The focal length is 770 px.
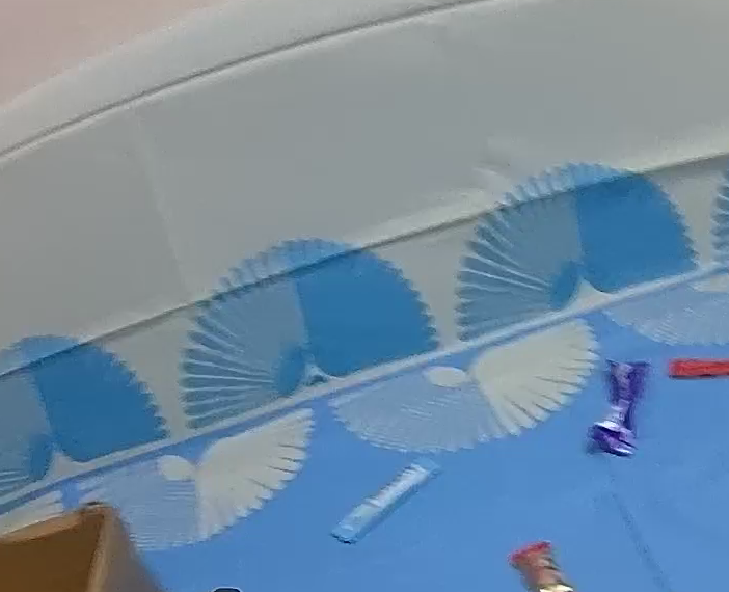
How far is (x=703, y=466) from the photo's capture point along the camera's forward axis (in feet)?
1.78

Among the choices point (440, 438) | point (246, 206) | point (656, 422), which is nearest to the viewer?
point (656, 422)

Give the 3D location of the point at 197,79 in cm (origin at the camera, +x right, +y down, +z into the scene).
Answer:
(-16.8, -21.8, 74.5)

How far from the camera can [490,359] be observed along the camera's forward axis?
0.78 metres

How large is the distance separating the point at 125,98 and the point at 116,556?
1.484ft

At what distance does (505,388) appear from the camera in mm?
728

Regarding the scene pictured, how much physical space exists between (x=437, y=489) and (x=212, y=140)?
401mm

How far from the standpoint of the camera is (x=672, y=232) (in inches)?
31.14

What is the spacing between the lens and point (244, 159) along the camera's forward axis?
76.0 centimetres

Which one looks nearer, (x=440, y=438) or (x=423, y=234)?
(x=440, y=438)

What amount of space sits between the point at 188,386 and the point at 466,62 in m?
0.43

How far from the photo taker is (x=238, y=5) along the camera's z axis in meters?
0.75

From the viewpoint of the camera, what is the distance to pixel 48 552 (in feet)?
1.81

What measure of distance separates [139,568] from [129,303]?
1.032 feet

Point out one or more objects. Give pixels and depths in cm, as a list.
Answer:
- red stick [725, 369]: 63.4 cm
- dark purple wrapper [618, 408]: 61.4 cm
- small red-orange packet [542, 577]: 49.7 cm
- light blue stick [384, 502]: 63.3 cm

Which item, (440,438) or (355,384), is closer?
(440,438)

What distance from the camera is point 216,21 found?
0.74m

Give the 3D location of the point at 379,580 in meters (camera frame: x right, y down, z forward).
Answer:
(0.009, 0.212, 0.555)
